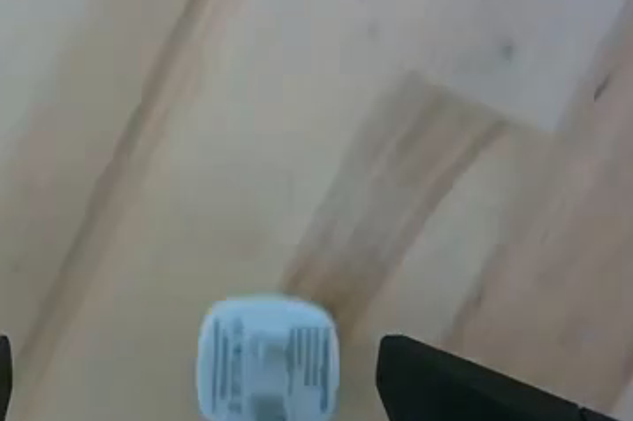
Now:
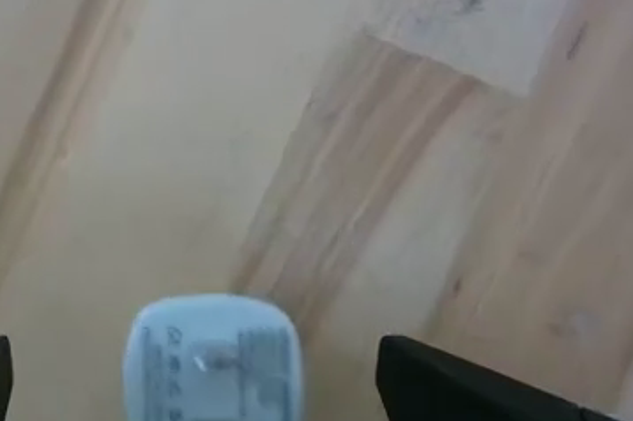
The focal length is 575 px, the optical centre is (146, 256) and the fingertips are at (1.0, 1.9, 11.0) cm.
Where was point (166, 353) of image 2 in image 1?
[232, 341]
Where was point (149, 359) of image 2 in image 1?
[218, 345]
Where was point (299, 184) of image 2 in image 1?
[348, 202]
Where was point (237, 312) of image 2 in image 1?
[290, 313]
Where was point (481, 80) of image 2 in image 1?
[513, 121]
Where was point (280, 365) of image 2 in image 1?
[322, 356]
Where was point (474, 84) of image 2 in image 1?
[506, 124]
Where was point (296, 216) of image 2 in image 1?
[343, 228]
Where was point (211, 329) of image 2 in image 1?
[268, 325]
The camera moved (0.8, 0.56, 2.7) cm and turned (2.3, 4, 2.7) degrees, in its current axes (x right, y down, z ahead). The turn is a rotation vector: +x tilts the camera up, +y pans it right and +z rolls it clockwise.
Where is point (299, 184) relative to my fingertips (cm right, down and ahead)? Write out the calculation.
In image 1: (348, 202)
Lens distortion: small
Without the rotation = (348, 202) rotated by (-2.3, -4, -2.7) degrees = (301, 218)
Shift in y = 218 - 184 = 34 px
Pixels from centre = 218 - 256 = -38 px
Depth = (focal length × move down - pixels from centre × move ahead) / shift = (575 × 0.56 - (-38) × 2.7) / 34 = (322 - (-102.6)) / 34 = 424.6 / 34 = 12.5 cm
Right of the camera = (x - centre x) × depth / focal length = (299 - 146) × 12.5 / 575 = 3.3 cm
Down from the camera = (y - centre y) × depth / focal length = (184 - 256) × 12.5 / 575 = -1.6 cm
Offset = (right, down, depth) - fingertips = (3.3, -1.6, 12.5) - (1.0, 1.9, 11.0) = (2.3, -3.5, 1.5) cm
Would the fingertips close on that exact spot? no
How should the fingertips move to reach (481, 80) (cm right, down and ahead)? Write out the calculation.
In image 1: (513, 121)
Lens distortion: small
Without the rotation = (513, 121) rotated by (-2.3, -4, -2.7) degrees = (450, 135)
Shift in y = 135 - 80 = 55 px
Pixels from centre = 135 - 256 = -121 px
Depth = (focal length × move down - pixels from centre × move ahead) / shift = (575 × 0.56 - (-121) × 2.7) / 55 = (322 - (-326.7)) / 55 = 648.7 / 55 = 11.8 cm
Right of the camera = (x - centre x) × depth / focal length = (481 - 146) × 11.8 / 575 = 6.9 cm
Down from the camera = (y - centre y) × depth / focal length = (80 - 256) × 11.8 / 575 = -3.6 cm
Offset = (right, down, depth) - fingertips = (6.9, -3.6, 11.8) - (1.0, 1.9, 11.0) = (5.9, -5.5, 0.8) cm
Would the fingertips close on that exact spot? no
